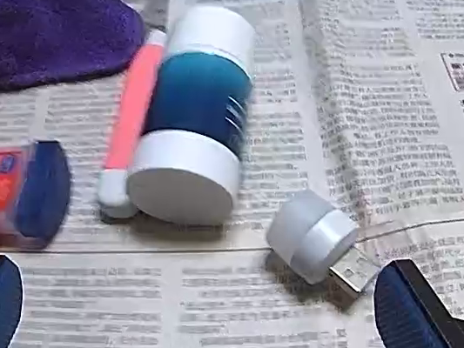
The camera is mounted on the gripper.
To set a block down between the blue-lidded jar and the small white cap at (309, 235) in the image, which side of the blue-lidded jar should it go on, right or left? Answer: Right
Viewing this image upside down (turned, not mirrored), which side of the small white cap at (309, 235) is the blue-lidded jar on, right or left? Answer: Right
